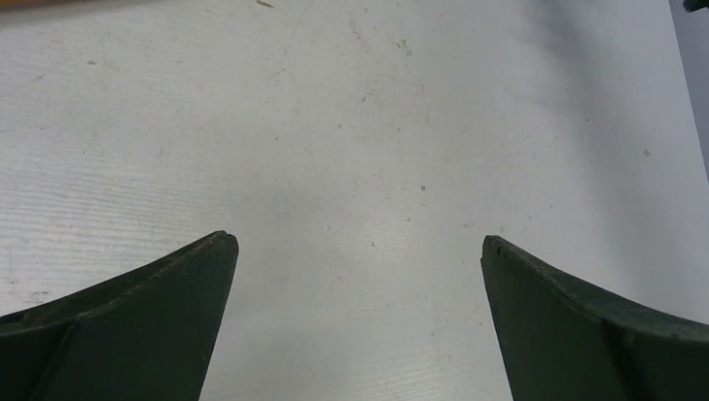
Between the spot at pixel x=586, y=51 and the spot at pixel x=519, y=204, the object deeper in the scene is the spot at pixel x=586, y=51.
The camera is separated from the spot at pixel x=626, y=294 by 46 cm.
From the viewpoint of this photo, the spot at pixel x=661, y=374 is 5 cm away.
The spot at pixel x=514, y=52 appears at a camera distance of 45 cm.
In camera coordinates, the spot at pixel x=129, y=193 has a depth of 24 cm.
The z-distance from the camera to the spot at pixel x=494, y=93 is 41 cm.
